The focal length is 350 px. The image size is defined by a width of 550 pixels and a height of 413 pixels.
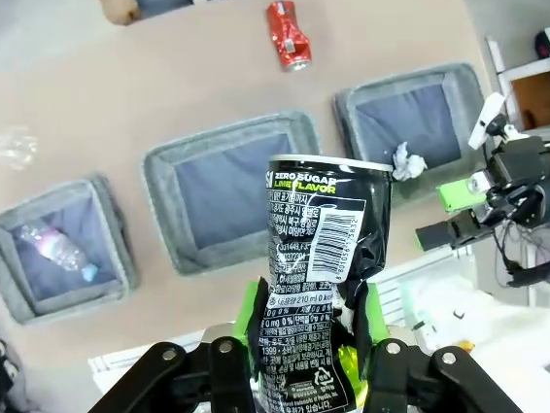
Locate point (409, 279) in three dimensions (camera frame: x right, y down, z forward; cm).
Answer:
(33.8, 18.3, 83.0)

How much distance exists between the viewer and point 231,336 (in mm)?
114

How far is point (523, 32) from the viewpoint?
1.584 m

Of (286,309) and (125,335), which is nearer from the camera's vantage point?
(286,309)

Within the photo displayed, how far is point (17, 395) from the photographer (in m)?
1.480

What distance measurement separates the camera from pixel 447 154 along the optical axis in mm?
654

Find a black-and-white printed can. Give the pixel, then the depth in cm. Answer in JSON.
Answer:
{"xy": [318, 260], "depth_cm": 12.6}

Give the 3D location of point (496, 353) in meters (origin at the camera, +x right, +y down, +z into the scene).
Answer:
(0.389, 0.258, 0.498)

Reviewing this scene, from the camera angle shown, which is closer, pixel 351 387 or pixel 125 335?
pixel 351 387

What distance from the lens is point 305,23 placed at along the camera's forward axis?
0.605 meters

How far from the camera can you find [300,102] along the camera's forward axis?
2.033 feet

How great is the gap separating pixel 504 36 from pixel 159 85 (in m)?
1.983

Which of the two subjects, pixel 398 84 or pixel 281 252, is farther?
pixel 398 84

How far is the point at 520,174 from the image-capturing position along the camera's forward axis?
0.244 m

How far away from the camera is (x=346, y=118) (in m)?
0.587

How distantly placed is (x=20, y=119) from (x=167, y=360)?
27.49 inches

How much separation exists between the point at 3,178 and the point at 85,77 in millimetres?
267

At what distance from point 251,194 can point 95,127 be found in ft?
1.043
